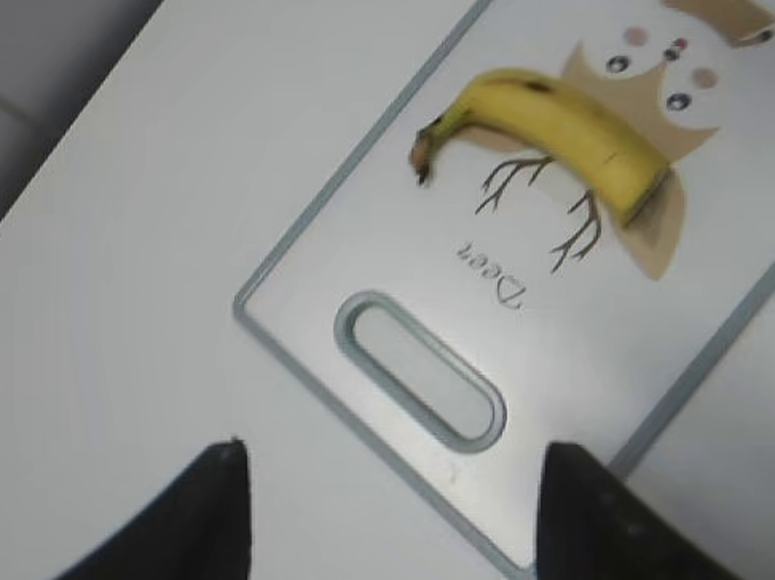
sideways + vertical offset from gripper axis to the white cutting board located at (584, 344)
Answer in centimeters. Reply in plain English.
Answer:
To center the white cutting board located at (584, 344) on the tool axis, the gripper moves 10.2 centimeters right and 9.3 centimeters down.
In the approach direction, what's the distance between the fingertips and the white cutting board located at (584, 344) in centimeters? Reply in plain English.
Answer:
26.8 centimeters along the approach axis.
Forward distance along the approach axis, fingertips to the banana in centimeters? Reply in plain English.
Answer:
Something like 30.9 centimeters.
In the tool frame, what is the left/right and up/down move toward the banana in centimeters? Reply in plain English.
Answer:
The offset is 7.4 centimeters right and 2.2 centimeters up.
